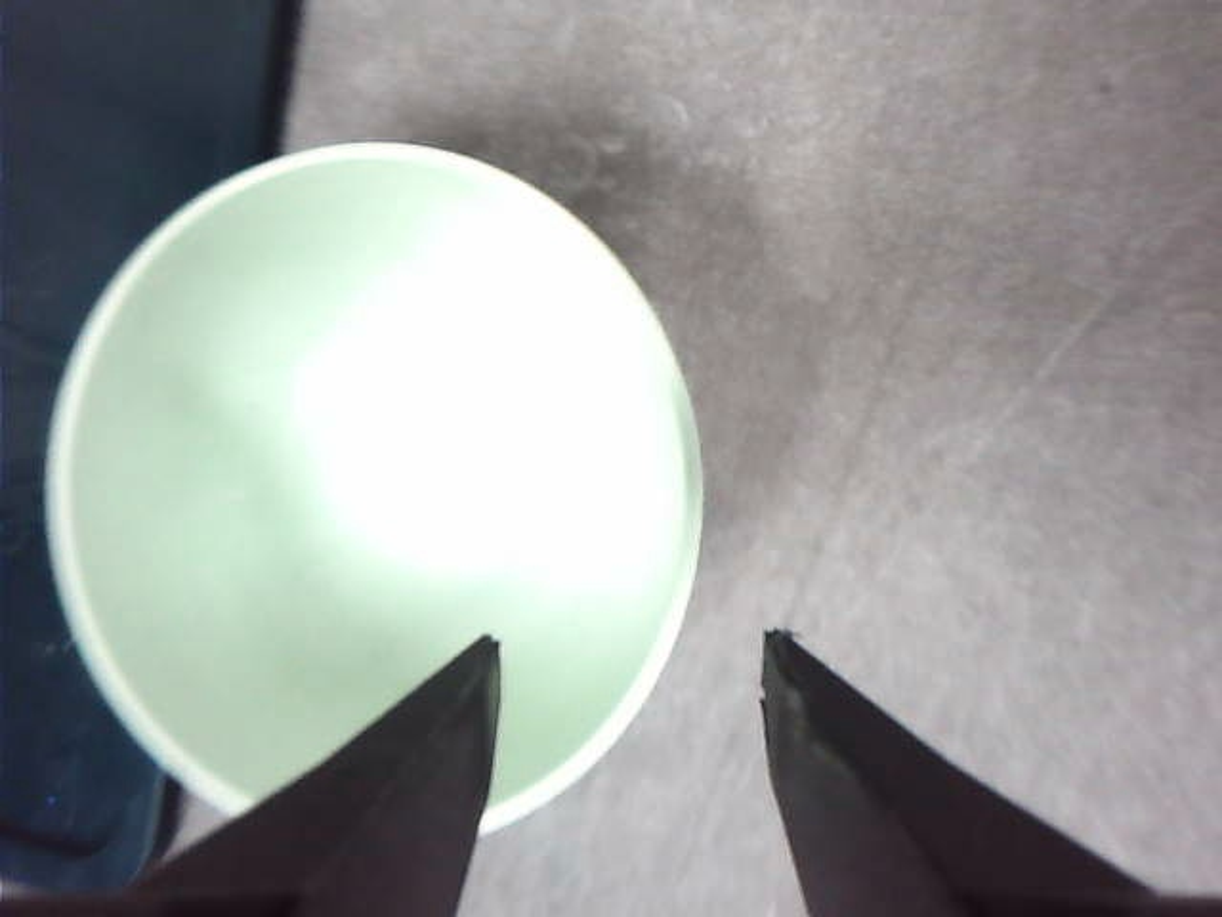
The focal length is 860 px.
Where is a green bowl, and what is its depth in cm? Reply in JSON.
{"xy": [375, 425], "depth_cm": 22.9}
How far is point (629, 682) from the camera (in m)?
0.166
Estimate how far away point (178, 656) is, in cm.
19.6
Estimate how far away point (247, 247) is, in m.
0.188
